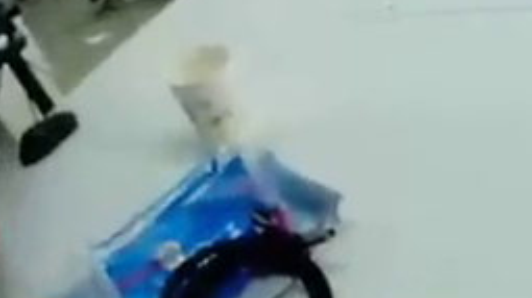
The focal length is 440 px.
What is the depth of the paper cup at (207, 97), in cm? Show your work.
Physical size: about 4.6 cm
Edges: (178, 101), (229, 95)
Apparent size = sqrt((229 - 178)^2 + (101 - 95)^2) = 51 px
Distance from the camera = focal length * physical size / apparent size = 440 * 4.6 / 51 = 39.7 cm
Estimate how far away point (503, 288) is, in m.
0.195
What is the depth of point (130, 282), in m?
0.280
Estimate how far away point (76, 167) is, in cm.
50.8
